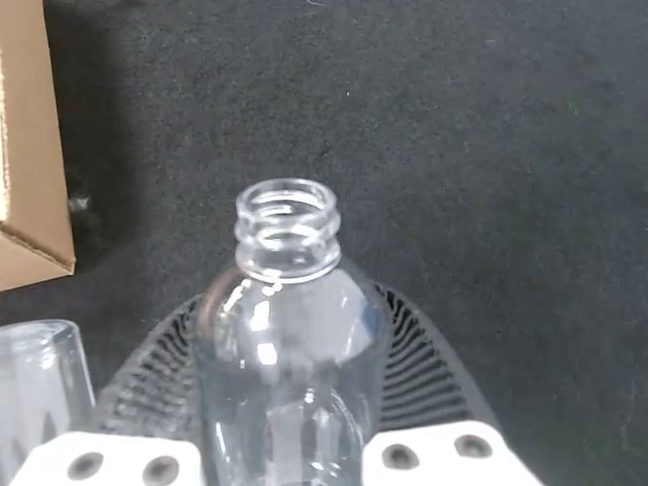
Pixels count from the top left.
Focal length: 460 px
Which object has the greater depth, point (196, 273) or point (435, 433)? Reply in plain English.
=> In terms of distance to the camera, between point (196, 273) and point (435, 433) the larger belongs to point (196, 273).
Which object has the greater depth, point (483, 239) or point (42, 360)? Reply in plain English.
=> In terms of distance to the camera, between point (483, 239) and point (42, 360) the larger belongs to point (483, 239).
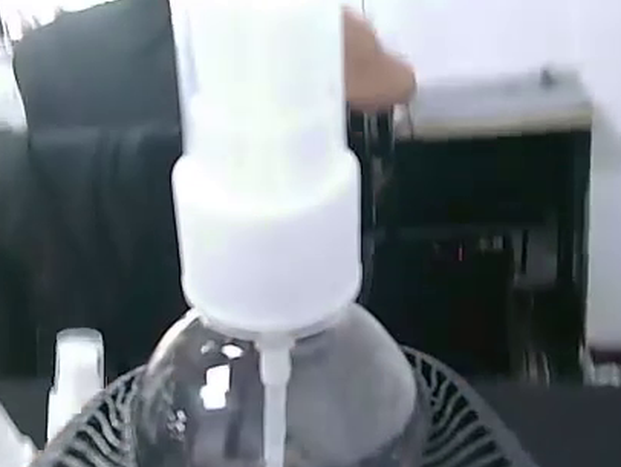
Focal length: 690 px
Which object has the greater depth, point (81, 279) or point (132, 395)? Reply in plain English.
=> In terms of distance to the camera, between point (81, 279) and point (132, 395) the larger belongs to point (81, 279).
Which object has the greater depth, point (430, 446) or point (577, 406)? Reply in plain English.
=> In terms of distance to the camera, between point (430, 446) and point (577, 406) the larger belongs to point (577, 406).
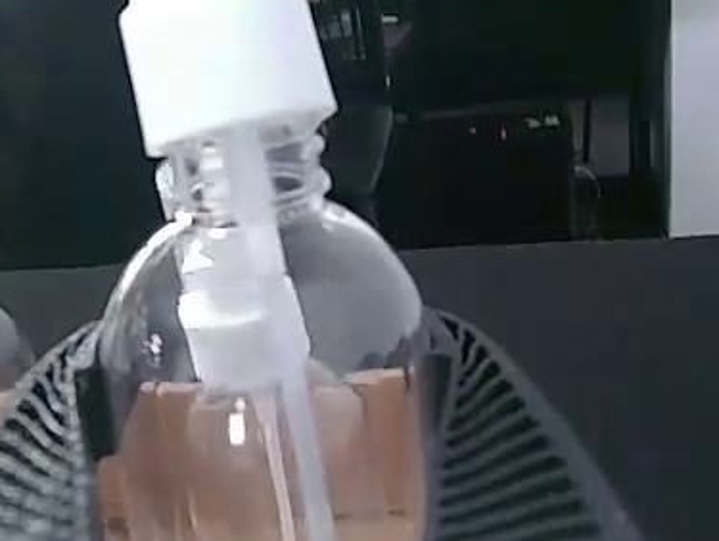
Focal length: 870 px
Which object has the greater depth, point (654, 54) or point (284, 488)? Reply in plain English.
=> In terms of distance to the camera, between point (654, 54) and point (284, 488) the larger belongs to point (654, 54).
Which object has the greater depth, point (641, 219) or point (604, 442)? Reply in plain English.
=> In terms of distance to the camera, between point (641, 219) and point (604, 442) the larger belongs to point (641, 219).
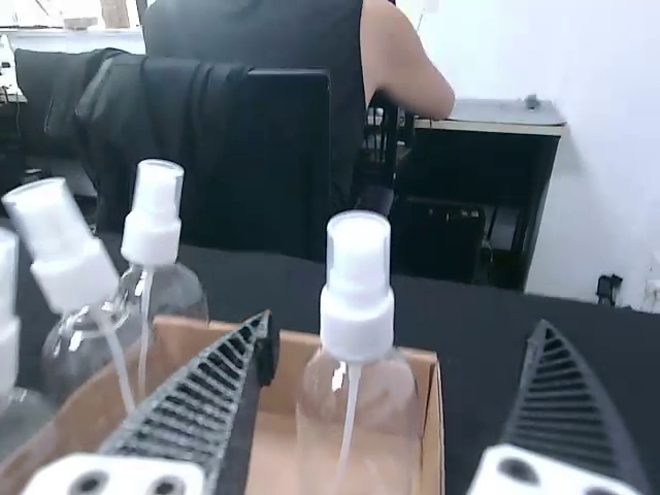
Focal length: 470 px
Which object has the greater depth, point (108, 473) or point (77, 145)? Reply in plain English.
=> In terms of distance to the camera, between point (108, 473) and point (77, 145) the larger belongs to point (77, 145).
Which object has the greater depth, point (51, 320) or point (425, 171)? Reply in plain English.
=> In terms of distance to the camera, between point (51, 320) and point (425, 171) the larger belongs to point (425, 171).
